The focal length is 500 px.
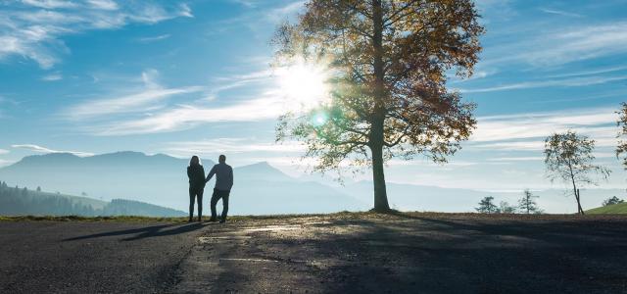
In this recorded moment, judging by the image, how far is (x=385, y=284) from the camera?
717 centimetres

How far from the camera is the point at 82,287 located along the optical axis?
7133 millimetres

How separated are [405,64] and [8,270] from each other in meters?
20.2

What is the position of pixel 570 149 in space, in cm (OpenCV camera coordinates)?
(2842, 27, 5562)

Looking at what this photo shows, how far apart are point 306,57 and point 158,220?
11.9m

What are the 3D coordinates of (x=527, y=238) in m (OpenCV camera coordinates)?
(5.31, 2.27, 12.49)

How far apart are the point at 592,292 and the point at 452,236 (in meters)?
6.18

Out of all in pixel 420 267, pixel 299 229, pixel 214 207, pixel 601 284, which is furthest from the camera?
pixel 214 207

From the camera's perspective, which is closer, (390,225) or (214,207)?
(390,225)

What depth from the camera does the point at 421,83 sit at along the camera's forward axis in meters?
25.6

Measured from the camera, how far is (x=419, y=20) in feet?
88.1

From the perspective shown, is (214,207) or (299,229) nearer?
(299,229)

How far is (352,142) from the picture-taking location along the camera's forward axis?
28406mm

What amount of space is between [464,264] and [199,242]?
6.32 m

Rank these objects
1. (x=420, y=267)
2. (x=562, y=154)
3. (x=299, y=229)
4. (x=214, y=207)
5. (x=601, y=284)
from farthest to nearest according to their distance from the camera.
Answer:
1. (x=562, y=154)
2. (x=214, y=207)
3. (x=299, y=229)
4. (x=420, y=267)
5. (x=601, y=284)

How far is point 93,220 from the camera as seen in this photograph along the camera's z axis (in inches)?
883

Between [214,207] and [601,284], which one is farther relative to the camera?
[214,207]

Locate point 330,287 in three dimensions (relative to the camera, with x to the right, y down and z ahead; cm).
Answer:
(24, 195, 700)

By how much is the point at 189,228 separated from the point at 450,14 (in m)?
16.6

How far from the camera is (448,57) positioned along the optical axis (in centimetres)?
2567

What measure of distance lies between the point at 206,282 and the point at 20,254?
543cm

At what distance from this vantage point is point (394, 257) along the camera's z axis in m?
9.50

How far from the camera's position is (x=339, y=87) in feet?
88.5
